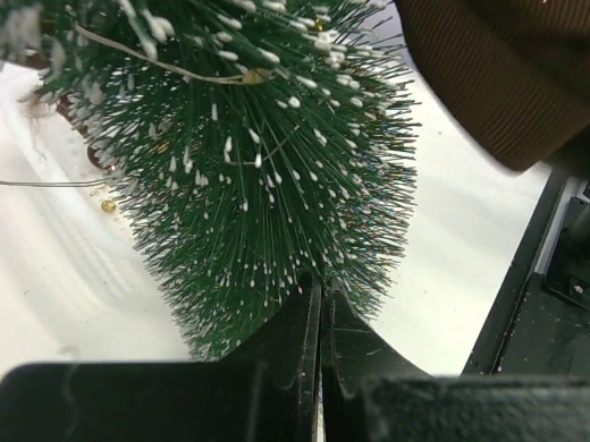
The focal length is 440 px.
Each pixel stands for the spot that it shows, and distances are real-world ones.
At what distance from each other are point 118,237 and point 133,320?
0.302 feet

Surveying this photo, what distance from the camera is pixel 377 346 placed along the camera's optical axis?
0.288 ft

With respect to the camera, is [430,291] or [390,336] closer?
[390,336]

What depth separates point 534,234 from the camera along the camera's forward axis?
0.554m

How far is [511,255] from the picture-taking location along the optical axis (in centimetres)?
52.1

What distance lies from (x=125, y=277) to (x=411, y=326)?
0.918ft

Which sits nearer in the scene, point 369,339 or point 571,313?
point 369,339

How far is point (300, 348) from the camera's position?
0.086 m

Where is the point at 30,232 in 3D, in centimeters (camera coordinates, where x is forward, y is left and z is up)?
(44.2, 25.9, -1.2)

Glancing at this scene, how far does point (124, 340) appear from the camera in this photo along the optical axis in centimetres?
38.0

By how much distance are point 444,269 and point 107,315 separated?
34.8 cm

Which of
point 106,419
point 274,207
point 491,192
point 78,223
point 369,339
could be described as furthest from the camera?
point 491,192

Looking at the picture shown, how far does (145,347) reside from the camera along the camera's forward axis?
37.9 centimetres

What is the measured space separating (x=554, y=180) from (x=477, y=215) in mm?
181

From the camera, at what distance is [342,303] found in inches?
4.52

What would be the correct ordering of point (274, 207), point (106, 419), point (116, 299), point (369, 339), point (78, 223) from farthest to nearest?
point (78, 223)
point (116, 299)
point (274, 207)
point (369, 339)
point (106, 419)

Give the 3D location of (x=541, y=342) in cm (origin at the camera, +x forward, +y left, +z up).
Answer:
(43.4, -25.2, -12.4)

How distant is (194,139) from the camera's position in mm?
131

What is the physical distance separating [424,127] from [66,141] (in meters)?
0.496

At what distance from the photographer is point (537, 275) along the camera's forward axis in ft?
1.633

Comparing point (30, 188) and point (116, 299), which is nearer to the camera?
point (116, 299)

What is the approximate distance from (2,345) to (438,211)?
1.552ft

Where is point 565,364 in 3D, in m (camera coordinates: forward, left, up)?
(0.418, -0.267, -0.142)
